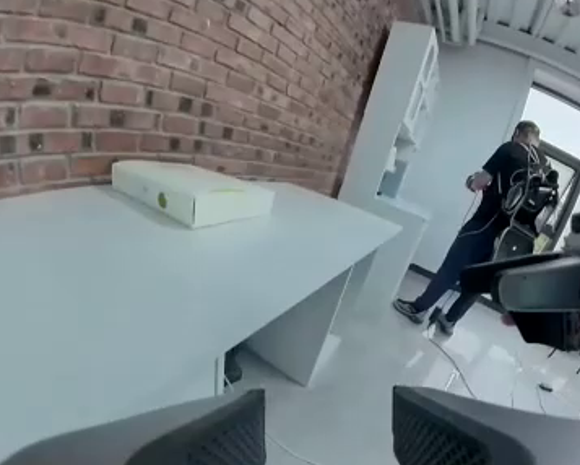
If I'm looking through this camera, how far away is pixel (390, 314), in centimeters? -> Approximately 160.6 cm
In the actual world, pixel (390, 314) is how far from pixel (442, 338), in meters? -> Approximately 0.427 m
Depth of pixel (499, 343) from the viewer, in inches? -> Approximately 57.1 in
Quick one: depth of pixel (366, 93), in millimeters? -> Approximately 1518 mm
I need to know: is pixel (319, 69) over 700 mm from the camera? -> Yes
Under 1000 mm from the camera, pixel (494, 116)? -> No
